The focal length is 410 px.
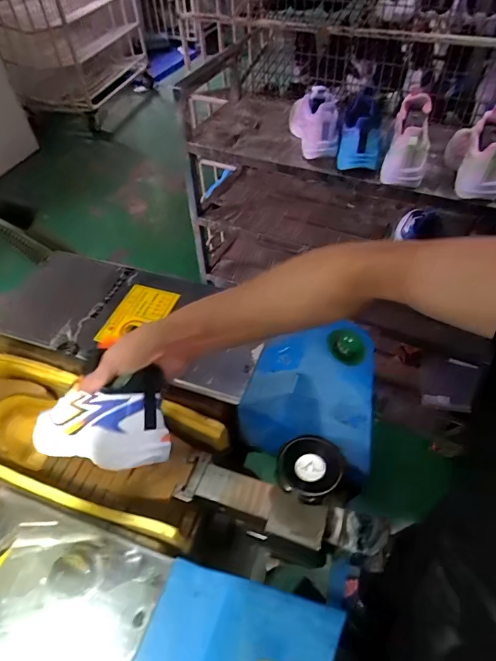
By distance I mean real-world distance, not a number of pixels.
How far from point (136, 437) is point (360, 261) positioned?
0.941 feet

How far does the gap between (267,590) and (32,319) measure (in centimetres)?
72.5

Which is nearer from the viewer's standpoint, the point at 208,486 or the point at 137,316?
the point at 208,486

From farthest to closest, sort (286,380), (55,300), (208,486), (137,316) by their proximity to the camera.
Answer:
(55,300) → (137,316) → (286,380) → (208,486)

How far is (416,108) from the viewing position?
32.73 inches

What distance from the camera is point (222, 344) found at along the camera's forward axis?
1.423ft

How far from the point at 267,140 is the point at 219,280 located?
467 mm

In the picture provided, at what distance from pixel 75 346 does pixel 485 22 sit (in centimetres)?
138.4

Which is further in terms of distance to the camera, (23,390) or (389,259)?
(23,390)

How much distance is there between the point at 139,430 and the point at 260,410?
15.6 cm

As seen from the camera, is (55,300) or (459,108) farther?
(459,108)

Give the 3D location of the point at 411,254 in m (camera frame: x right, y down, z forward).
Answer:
(0.142, -0.066, 0.360)

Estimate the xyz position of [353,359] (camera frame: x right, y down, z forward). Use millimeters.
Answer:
(149, 40, 582)

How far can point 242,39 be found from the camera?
137.5 cm

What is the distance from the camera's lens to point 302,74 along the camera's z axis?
4.506 feet

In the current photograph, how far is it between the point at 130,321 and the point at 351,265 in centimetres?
36.5

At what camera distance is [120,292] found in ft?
2.195

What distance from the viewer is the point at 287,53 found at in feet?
4.704

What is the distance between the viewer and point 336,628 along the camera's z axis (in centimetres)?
39.4

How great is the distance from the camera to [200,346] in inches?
17.06

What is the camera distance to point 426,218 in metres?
0.901

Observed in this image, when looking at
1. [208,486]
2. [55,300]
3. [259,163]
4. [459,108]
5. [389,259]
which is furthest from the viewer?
[459,108]

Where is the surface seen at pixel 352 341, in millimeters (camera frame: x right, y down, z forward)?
(148, 15, 585)
